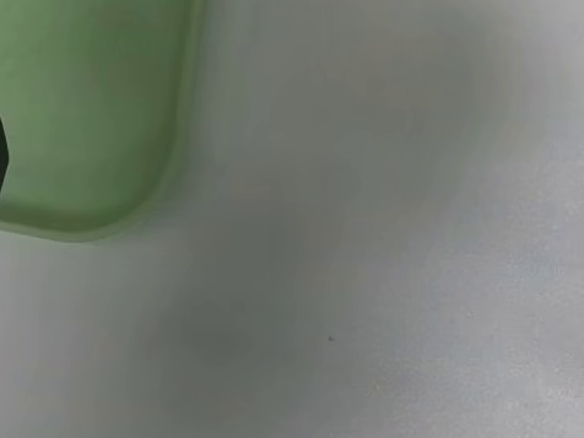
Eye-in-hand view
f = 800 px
What distance is the spot at (303,376) from the camera at? Roughly is fine.
24cm
Give an estimate of the distance between the spot at (122,36) and the spot at (303,376). Roughly is fine.
11cm
distance from camera to the spot at (221,217)? Roughly is fine.
23cm
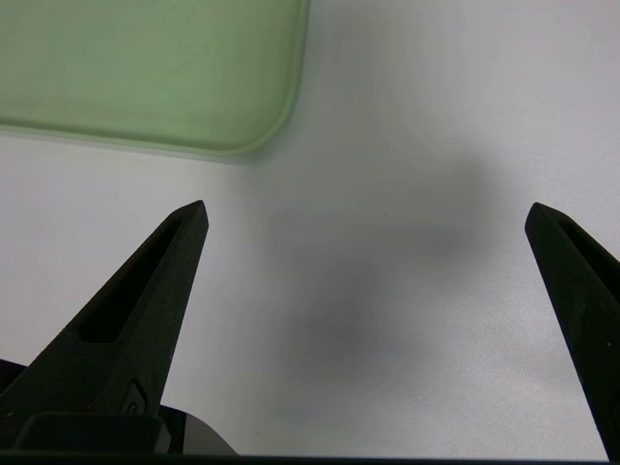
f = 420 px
What distance is the spot at (32,228) from the camera at? Roughly is fine.
25cm
Give an estimate of the distance between the spot at (462,68) and the spot at (224,292). Roughly is fine.
16cm
distance from camera to the spot at (92,48)? Roughly is fine.
23cm
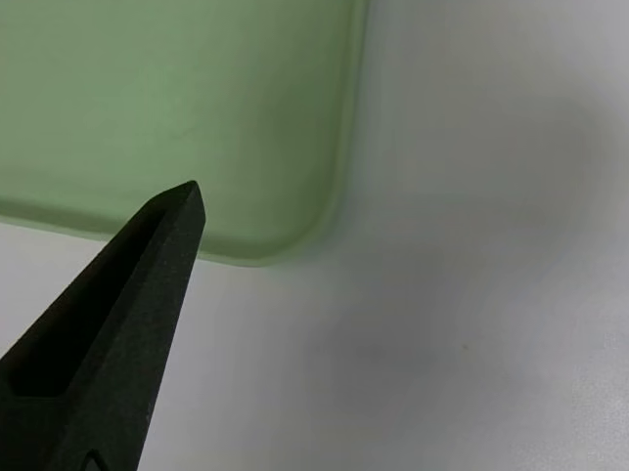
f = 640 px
What distance is the spot at (607,217) from the camera at? Roughly is fine.
19cm
Give an estimate of the distance between the spot at (334,330) and the spot at (607,217). Roughly is fine.
10cm
distance from camera to the spot at (505,229)? Roughly is fine.
21cm
